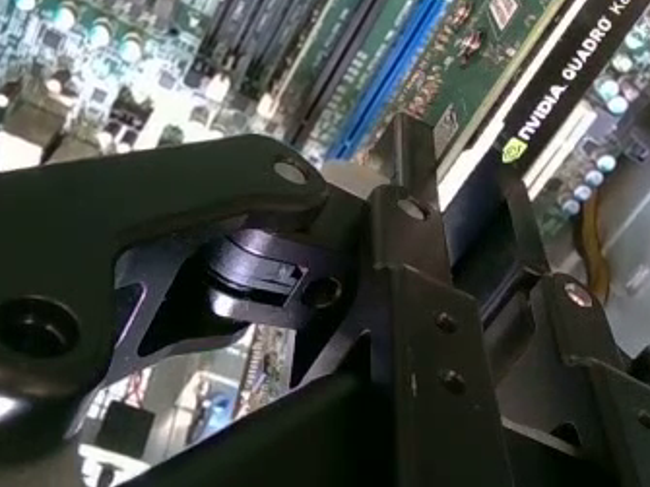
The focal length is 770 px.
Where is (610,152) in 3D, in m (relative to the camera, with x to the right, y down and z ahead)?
(0.130, -0.041, 0.336)

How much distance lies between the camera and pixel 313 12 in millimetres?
306

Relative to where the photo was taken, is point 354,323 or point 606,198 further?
point 606,198

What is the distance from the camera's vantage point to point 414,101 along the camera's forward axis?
0.559 ft

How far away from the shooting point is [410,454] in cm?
7.0

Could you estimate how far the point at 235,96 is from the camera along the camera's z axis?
321 mm

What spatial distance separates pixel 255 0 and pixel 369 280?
229 mm

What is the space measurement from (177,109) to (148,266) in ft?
0.818

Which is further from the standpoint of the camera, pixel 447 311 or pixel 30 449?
pixel 447 311

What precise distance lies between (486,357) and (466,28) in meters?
0.094

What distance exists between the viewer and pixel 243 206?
99 millimetres

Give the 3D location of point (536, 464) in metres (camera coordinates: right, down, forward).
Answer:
(0.024, 0.025, 0.085)

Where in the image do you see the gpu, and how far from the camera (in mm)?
[559,37], 135 mm

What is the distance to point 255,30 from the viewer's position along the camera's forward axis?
309 millimetres

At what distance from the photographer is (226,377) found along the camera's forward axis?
0.907 feet

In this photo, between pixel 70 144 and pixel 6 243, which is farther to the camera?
pixel 70 144

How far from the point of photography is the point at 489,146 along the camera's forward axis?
5.53 inches

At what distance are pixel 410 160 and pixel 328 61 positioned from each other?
195 millimetres
